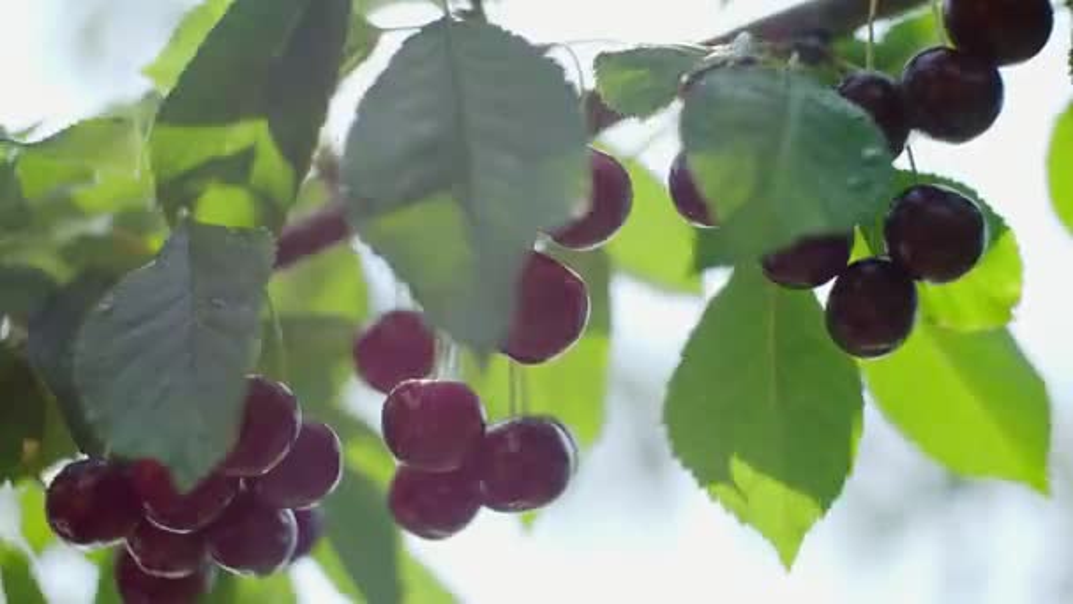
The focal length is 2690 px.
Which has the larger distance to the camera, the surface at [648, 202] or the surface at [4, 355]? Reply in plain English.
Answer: The surface at [648, 202] lies farther out.
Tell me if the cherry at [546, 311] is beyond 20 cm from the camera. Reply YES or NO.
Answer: YES
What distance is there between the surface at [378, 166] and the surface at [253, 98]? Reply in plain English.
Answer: That's roughly 6.8 cm.
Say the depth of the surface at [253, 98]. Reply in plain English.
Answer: About 41.6 cm from the camera.
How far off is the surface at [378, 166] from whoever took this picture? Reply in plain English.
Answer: I'd estimate 35.3 cm.
